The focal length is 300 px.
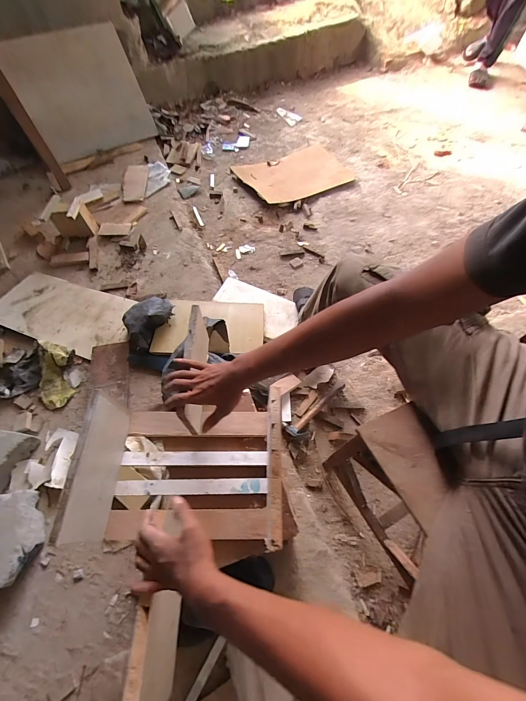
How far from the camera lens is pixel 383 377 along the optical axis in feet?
3.304

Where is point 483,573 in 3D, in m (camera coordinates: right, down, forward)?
(0.258, 0.261, 0.349)

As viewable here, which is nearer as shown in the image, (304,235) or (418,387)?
(418,387)

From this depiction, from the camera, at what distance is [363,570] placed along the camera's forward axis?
0.756 metres

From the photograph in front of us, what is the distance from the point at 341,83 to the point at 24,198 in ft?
6.679

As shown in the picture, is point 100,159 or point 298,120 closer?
point 100,159

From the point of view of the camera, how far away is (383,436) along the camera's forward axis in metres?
0.503

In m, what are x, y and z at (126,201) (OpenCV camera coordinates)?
(-0.644, -0.701, 1.403)

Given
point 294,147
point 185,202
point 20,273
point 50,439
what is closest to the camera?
point 50,439

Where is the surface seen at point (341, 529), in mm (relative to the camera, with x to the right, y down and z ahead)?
(211, 479, 799)

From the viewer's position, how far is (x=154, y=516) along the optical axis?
1.511ft

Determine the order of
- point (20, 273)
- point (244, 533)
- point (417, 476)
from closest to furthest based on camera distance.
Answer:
point (417, 476) < point (244, 533) < point (20, 273)

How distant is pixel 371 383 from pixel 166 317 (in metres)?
0.733

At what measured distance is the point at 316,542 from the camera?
2.500ft

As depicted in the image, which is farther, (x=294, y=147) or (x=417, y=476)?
(x=294, y=147)

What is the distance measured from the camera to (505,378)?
0.418 metres

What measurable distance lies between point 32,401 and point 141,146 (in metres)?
1.505

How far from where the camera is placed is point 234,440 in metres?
0.670

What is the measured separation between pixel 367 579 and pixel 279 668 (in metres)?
0.614

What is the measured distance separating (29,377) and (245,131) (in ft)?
5.641

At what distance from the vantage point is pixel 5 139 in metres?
1.488

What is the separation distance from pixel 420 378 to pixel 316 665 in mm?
390

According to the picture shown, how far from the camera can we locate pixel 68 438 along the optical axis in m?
0.870
